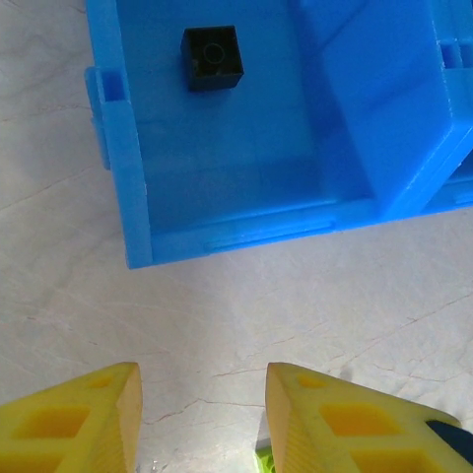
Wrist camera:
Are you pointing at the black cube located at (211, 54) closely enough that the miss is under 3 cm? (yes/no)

no

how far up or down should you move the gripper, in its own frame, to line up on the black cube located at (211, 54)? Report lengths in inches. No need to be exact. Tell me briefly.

Move the gripper 3 in up.

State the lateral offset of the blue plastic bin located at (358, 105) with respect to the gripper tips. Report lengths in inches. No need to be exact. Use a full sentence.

With respect to the gripper tips, the lateral displacement of the blue plastic bin located at (358, 105) is 4 in to the right.

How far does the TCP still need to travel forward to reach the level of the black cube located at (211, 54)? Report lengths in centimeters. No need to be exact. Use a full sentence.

To be level with the black cube located at (211, 54), the gripper must still advance 20 cm.

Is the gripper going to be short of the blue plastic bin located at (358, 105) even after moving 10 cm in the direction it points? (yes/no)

yes

